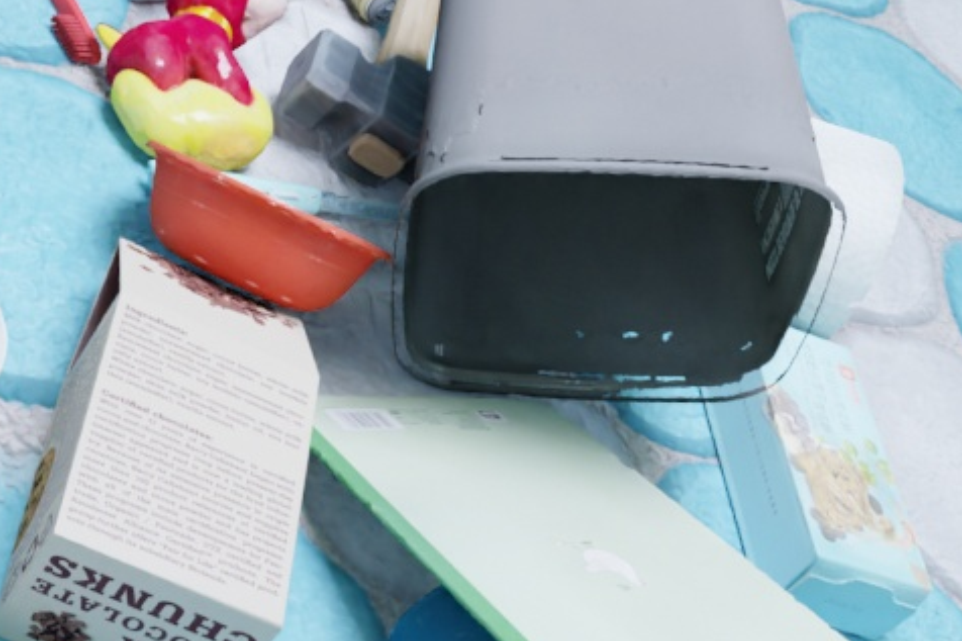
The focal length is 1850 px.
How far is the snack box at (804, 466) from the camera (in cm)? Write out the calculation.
Edges: (781, 346), (888, 632)
True span: about 16.3 cm
Span in the image = sqrt((888 - 781)^2 + (632 - 346)^2) = 305 px
Distance from the camera = focal length * true span / span in the image = 1850 * 16.3 / 305 = 98.9 cm
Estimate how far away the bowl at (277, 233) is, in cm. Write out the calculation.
Edges: (152, 144), (388, 258)
True span: about 12.6 cm
Span in the image = sqrt((388 - 152)^2 + (258 - 144)^2) = 262 px
Distance from the camera = focal length * true span / span in the image = 1850 * 12.6 / 262 = 89.0 cm
